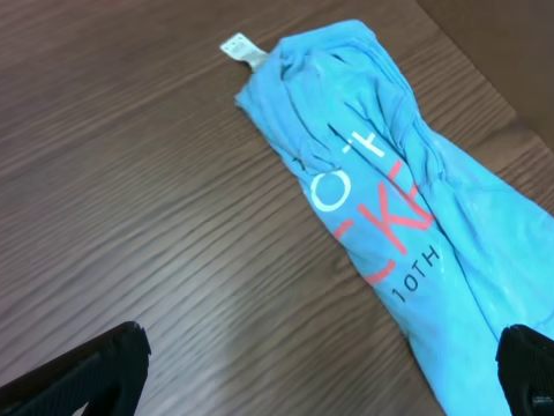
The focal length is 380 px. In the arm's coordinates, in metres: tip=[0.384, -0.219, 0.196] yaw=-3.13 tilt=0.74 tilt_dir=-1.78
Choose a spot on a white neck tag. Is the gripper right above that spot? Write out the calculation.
White neck tag: at (239, 46)
Where the gripper would land: (271, 326)
Gap right in the picture ≈ -0.041 m
Gap up in the picture ≈ 0.248 m
Picture right, in the arm's axes = (cos(yaw), sin(yaw)) = (cos(-3.13), sin(-3.13)) = (-1.000, -0.012)
Picture up, in the arm's axes = (-sin(yaw), cos(yaw)) = (0.012, -1.000)
Move = gap right * picture right + gap up * picture up = -0.041 * (-1.000, -0.012) + 0.248 * (0.012, -1.000) = (0.044, -0.248) m
New position = tip + move = (0.384, -0.219) + (0.044, -0.248) = (0.428, -0.467) m
Length of the move = sqrt(0.044^2 + (-0.248)^2) = 0.252 m
Lined up (within 0.02 m)? 0.252 >= 0.02, so no
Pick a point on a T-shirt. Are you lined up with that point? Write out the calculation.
T-shirt: at (418, 197)
Where the gripper would land: (271, 326)
Gap right in the picture ≈ 0.122 m
Gap up in the picture ≈ 0.109 m
Picture right, in the arm's axes = (cos(yaw), sin(yaw)) = (cos(-3.13), sin(-3.13)) = (-1.000, -0.012)
Picture up, in the arm's axes = (-sin(yaw), cos(yaw)) = (0.012, -1.000)
Move = gap right * picture right + gap up * picture up = 0.122 * (-1.000, -0.012) + 0.109 * (0.012, -1.000) = (-0.121, -0.110) m
New position = tip + move = (0.384, -0.219) + (-0.121, -0.110) = (0.263, -0.329) m
Length of the move = sqrt((-0.121)^2 + (-0.110)^2) = 0.164 m
Lined up (within 0.02 m)? 0.164 >= 0.02, so no
